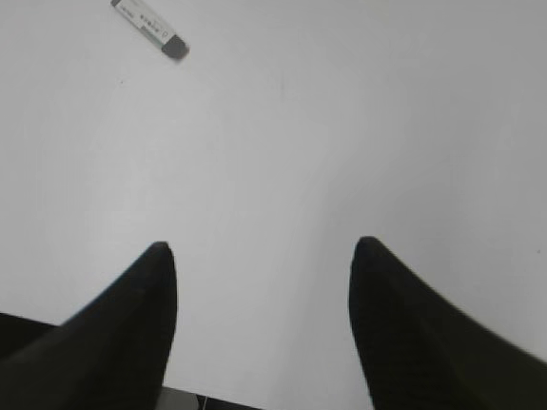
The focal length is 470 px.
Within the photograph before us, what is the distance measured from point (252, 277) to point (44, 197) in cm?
16.0

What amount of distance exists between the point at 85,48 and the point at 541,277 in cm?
37.1

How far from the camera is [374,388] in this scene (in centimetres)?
10.6

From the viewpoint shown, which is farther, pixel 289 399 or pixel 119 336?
pixel 289 399

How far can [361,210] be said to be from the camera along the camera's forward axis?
0.342 metres

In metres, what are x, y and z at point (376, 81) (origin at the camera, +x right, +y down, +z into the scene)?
(0.076, -0.091, 0.342)

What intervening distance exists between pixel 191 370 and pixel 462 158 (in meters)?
0.249

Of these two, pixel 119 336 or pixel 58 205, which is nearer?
pixel 119 336

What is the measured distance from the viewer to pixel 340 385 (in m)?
0.343

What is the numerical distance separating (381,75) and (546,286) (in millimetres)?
195

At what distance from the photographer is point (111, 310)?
3.36 inches

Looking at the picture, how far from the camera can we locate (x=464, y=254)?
0.345m

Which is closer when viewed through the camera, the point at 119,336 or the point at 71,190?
the point at 119,336

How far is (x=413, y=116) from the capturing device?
34.3 cm

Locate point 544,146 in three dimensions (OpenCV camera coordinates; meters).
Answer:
(0.199, -0.044, 0.346)

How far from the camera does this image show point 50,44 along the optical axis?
1.096 ft

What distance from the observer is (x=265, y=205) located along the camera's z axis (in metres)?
0.340

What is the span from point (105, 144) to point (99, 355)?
0.946 ft

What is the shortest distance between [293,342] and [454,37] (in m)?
0.253

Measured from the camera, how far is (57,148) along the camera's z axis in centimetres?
33.5

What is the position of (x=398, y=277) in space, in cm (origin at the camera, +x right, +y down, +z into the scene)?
(2.6, 1.5, 9.8)
